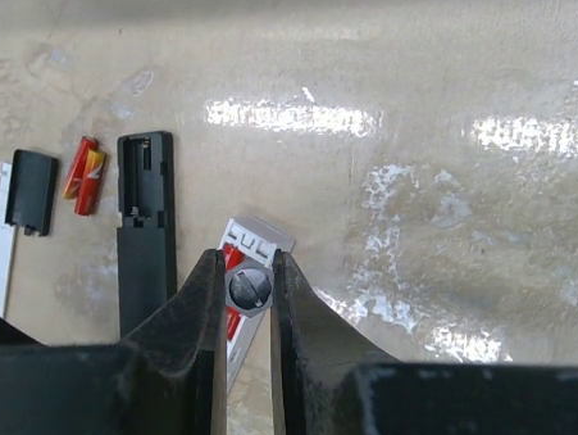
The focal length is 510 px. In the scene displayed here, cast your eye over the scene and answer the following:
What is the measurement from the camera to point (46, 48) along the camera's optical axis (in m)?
0.338

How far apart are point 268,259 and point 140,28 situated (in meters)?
0.164

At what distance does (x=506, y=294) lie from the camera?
215 millimetres

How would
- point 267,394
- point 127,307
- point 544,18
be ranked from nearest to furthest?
point 544,18
point 267,394
point 127,307

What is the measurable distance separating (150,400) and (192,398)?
0.021 m

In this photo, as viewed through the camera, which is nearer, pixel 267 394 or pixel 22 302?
pixel 267 394

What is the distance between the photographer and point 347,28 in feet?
0.788

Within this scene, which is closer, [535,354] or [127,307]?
[535,354]

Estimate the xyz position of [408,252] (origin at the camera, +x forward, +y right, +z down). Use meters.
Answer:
(0.232, 0.053, 0.015)

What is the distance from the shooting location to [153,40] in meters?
0.295

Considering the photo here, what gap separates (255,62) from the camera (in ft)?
0.865

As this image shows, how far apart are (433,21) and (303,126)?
0.250 feet

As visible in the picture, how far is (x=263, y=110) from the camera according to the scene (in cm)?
26.3

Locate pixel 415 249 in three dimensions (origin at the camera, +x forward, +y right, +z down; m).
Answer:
(0.231, 0.056, 0.014)

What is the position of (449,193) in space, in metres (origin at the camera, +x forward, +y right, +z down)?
(0.223, 0.069, -0.011)

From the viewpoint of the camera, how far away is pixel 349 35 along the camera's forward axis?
0.240 metres

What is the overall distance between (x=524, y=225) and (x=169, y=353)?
0.176 m

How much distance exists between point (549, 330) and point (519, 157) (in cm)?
7.0

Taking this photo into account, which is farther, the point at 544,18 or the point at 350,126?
the point at 350,126

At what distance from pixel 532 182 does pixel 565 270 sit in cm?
3.6

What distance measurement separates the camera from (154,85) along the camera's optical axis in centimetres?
29.6

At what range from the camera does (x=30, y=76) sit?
0.347m

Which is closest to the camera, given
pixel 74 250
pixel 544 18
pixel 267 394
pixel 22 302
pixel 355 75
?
pixel 544 18
